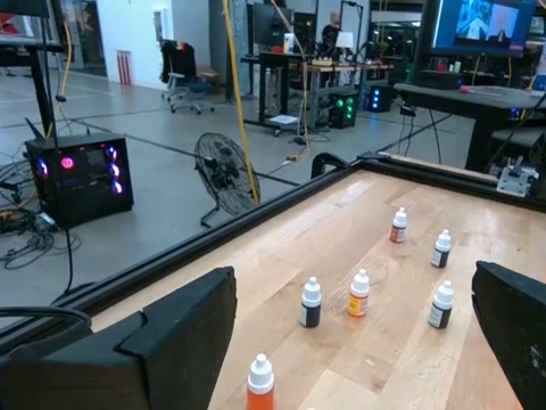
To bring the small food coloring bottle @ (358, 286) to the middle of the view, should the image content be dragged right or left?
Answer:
Left
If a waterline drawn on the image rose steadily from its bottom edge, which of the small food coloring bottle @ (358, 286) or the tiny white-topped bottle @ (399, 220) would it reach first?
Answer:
The small food coloring bottle
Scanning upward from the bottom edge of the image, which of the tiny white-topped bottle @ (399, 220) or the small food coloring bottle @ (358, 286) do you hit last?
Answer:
The tiny white-topped bottle
